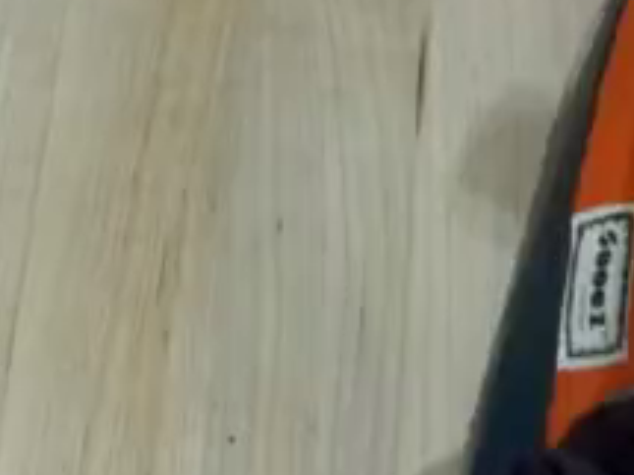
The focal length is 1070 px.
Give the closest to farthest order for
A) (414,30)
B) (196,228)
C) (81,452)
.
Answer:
(81,452), (196,228), (414,30)

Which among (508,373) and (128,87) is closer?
(508,373)

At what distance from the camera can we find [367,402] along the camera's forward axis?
261mm

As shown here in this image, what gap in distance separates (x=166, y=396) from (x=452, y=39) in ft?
0.407

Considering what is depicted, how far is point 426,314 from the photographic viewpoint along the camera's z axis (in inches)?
10.64

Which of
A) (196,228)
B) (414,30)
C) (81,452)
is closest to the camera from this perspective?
(81,452)

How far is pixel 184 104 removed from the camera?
0.937 ft

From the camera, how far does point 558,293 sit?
26.8 centimetres

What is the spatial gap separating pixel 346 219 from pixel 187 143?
44 millimetres

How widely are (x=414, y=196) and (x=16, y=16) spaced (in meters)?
0.109

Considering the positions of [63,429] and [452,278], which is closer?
[63,429]

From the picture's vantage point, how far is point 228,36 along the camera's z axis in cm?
29.4

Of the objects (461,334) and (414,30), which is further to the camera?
(414,30)

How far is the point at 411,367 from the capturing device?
10.43 inches

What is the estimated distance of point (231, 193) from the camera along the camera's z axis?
0.912ft

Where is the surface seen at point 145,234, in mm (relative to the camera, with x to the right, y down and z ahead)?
(-41, 0, 272)

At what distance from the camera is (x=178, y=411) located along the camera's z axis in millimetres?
257

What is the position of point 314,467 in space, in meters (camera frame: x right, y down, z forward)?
(-0.001, 0.055, 0.254)

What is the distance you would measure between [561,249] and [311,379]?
74 mm

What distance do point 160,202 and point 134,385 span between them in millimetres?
47

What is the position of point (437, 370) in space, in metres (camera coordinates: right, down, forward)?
(0.030, 0.033, 0.265)

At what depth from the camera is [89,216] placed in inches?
10.74

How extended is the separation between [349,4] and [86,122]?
0.251 ft
